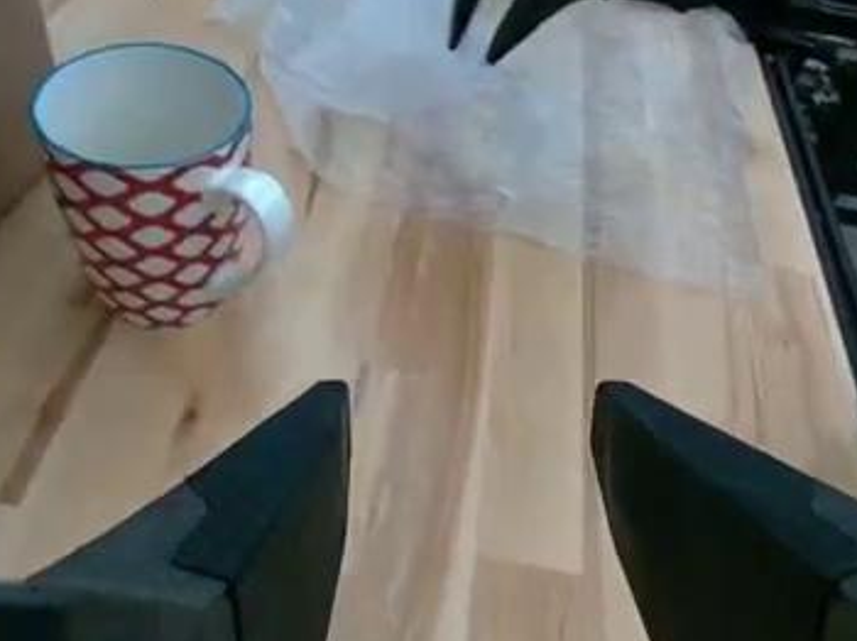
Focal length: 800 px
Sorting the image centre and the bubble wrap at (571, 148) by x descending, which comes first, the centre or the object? The object.
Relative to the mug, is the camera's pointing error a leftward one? No.
